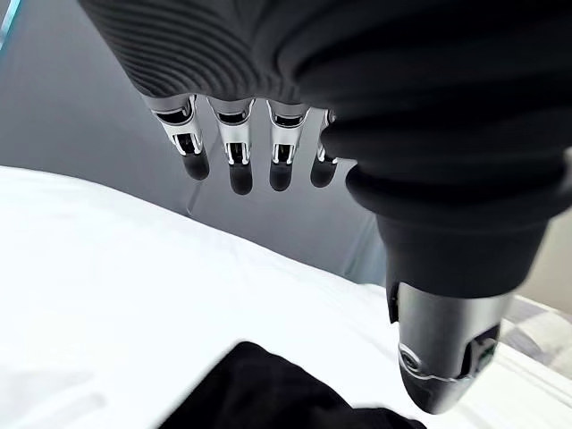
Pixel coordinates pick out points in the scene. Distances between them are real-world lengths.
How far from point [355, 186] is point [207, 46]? 5.0 centimeters
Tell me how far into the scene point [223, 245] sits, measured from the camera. 70.6 centimeters
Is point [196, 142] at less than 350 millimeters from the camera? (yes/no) Yes
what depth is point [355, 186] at 7.2 centimeters
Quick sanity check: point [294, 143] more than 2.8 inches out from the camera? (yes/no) Yes
